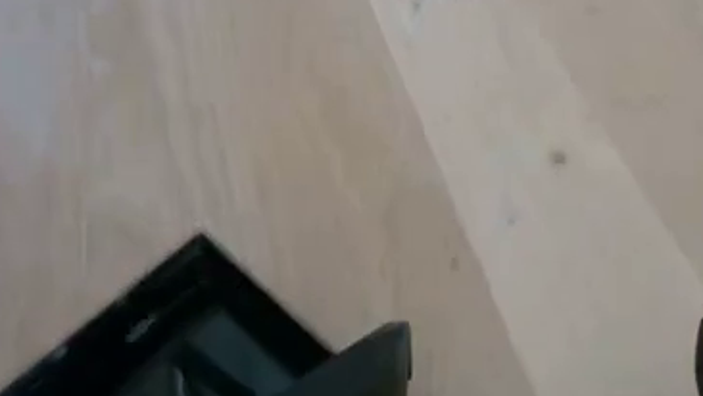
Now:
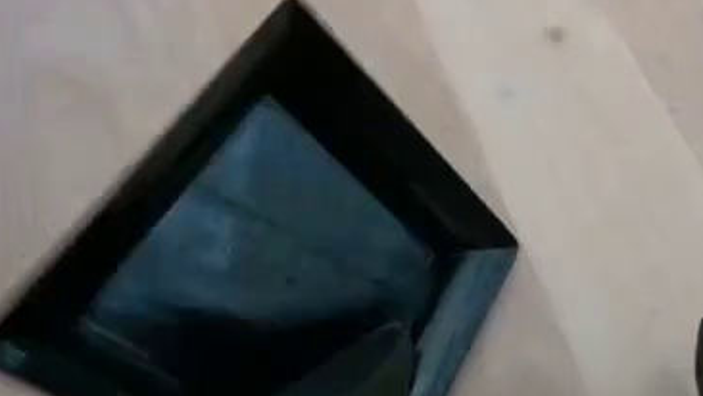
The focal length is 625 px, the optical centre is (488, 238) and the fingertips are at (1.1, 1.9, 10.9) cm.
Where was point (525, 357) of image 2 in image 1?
out of view
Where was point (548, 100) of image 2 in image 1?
[550, 225]
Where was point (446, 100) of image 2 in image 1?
[453, 232]
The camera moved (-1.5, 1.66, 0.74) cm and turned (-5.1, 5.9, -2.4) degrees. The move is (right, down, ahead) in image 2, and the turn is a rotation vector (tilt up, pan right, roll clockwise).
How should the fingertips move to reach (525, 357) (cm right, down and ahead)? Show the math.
Match in image 1: out of view, so can't triangulate
Estimated depth ≈ 12.3 cm
Right of the camera = (x - centre x) · depth / focal length = (525 - 488) · 12.3 / 625 = 0.7 cm
Down from the camera = (y - centre y) · depth / focal length = (357 - 238) · 12.3 / 625 = 2.3 cm
From the fingertips = (right, down, depth) - fingertips = (0.7, 2.3, 12.3) - (1.1, 1.9, 10.9) = (-0.4, 0.4, 1.4) cm
Would the fingertips close on that exact spot? maybe
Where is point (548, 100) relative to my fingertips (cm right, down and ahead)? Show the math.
Match in image 1: (550, 225)
Lens distortion: small
With the camera's turn undone = (550, 225) rotated by (5.1, -5.9, 2.4) degrees = (487, 171)
Shift in y = 171 - 100 = 71 px
Pixels from centre = 171 - 238 = -67 px
Depth = (focal length · move down - pixels from centre · move ahead) / shift = (625 · 1.66 - (-67) · 0.74) / 71 = (1037.5 - (-49.58)) / 71 = 1087.08 / 71 = 15.3 cm
Right of the camera = (x - centre x) · depth / focal length = (548 - 488) · 15.3 / 625 = 1.5 cm
Down from the camera = (y - centre y) · depth / focal length = (100 - 238) · 15.3 / 625 = -3.4 cm
From the fingertips = (right, down, depth) - fingertips = (1.5, -3.4, 15.3) - (1.1, 1.9, 10.9) = (0.4, -5.3, 4.4) cm
Would the fingertips close on that exact spot? no
